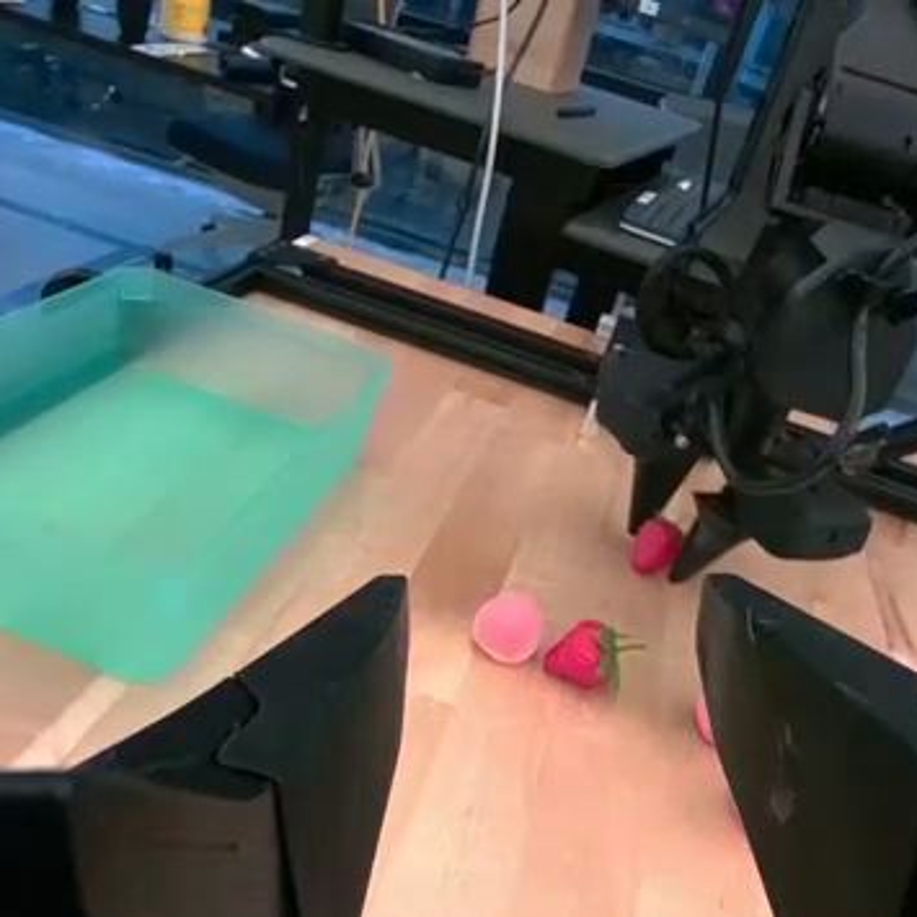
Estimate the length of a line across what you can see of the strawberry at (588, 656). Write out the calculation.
Real size ≈ 3.4 cm
Endpoints: (560, 640), (618, 673)
Size in the image = √((618 − 560)² + (673 − 640)²) = 67 px
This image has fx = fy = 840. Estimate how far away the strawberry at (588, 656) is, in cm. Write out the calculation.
Depth = focal length × real size ÷ size in the image = 840 × 3.4 ÷ 67 = 42.6 cm
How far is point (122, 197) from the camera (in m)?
3.247
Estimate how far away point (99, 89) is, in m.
3.388
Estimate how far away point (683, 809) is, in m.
0.364
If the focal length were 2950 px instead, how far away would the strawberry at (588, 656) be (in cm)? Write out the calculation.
Depth = focal length × real size ÷ size in the image = 2950 × 3.4 ÷ 67 = 149.7 cm
